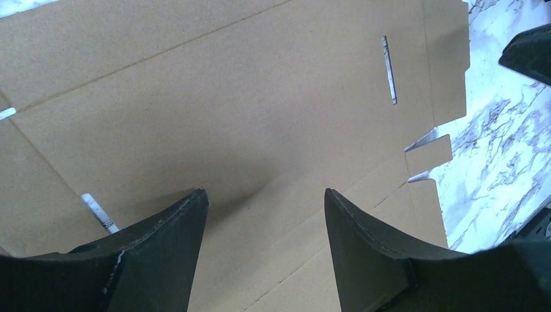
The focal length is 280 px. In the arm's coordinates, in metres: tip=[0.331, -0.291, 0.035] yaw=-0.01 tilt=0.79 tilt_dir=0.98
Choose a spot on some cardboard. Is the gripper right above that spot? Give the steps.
Cardboard: pixel (245, 110)
Going straight down, the gripper lands at: (249, 184)
Offset right in the picture ~ -0.001 m
Offset up in the picture ~ 0.043 m
Picture right, in the arm's axes = (cos(yaw), sin(yaw)) = (cos(-0.01), sin(-0.01)) = (1.000, -0.010)
Picture up, in the arm's axes = (-sin(yaw), cos(yaw)) = (0.010, 1.000)
Move = offset right * picture right + offset up * picture up = -0.001 * (1.000, -0.010) + 0.043 * (0.010, 1.000) = (-0.001, 0.043) m
New position = tip + move = (0.331, -0.291) + (-0.001, 0.043) = (0.330, -0.248) m
Length of the move = sqrt((-0.001)**2 + 0.043**2) = 0.043 m
Lined up (within 0.02 m)? 0.043 >= 0.02, so no
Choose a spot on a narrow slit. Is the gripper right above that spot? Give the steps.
Narrow slit: pixel (385, 42)
Going straight down, the gripper lands at: (249, 184)
Offset right in the picture ~ 0.099 m
Offset up in the picture ~ 0.086 m
Picture right, in the arm's axes = (cos(yaw), sin(yaw)) = (cos(-0.01), sin(-0.01)) = (1.000, -0.010)
Picture up, in the arm's axes = (-sin(yaw), cos(yaw)) = (0.010, 1.000)
Move = offset right * picture right + offset up * picture up = 0.099 * (1.000, -0.010) + 0.086 * (0.010, 1.000) = (0.100, 0.085) m
New position = tip + move = (0.331, -0.291) + (0.100, 0.085) = (0.431, -0.206) m
Length of the move = sqrt(0.100**2 + 0.085**2) = 0.131 m
Lined up (within 0.02 m)? 0.131 >= 0.02, so no
